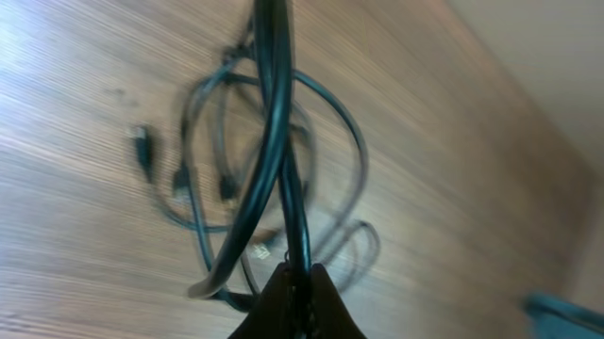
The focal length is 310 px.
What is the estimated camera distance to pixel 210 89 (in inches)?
11.48

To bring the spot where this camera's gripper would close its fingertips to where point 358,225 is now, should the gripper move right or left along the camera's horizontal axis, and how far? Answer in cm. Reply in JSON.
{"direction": "right", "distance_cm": 7.2}

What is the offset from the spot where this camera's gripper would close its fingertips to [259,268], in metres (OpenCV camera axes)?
(-0.047, 0.074, 0.240)

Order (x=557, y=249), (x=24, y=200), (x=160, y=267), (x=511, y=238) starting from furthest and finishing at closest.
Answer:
(x=557, y=249) → (x=511, y=238) → (x=160, y=267) → (x=24, y=200)

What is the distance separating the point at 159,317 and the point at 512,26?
22.17 inches

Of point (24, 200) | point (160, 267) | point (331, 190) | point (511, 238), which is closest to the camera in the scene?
point (24, 200)

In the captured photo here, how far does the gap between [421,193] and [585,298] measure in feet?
1.94

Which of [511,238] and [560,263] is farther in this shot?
[560,263]

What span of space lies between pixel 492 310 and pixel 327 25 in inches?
22.49

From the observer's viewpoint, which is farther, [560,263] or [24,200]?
[560,263]

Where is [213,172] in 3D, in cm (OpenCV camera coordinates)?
(-8.7, 0.2, 30.1)

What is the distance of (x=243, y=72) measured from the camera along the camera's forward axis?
30.4 cm

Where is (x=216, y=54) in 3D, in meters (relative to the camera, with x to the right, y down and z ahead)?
(-0.082, -0.111, 0.290)

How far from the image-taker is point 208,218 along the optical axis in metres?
0.30

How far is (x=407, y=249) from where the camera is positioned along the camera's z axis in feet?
1.43

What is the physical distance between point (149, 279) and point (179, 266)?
2.8 centimetres

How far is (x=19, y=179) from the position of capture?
0.23 metres

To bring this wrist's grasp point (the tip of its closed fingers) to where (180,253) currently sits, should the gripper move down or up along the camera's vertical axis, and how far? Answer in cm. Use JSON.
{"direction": "down", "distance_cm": 4.7}

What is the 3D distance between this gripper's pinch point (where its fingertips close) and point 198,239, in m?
0.23

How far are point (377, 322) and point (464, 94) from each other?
1.173 feet

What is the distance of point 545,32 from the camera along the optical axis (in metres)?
0.41

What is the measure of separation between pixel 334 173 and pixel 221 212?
139 mm

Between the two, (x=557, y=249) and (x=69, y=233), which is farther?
(x=557, y=249)

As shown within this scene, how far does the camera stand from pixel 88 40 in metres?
0.24

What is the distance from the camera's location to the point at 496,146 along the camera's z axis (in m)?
0.51

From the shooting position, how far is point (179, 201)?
0.29 meters

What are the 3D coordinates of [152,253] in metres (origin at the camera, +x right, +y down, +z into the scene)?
(-0.140, 0.078, 0.283)
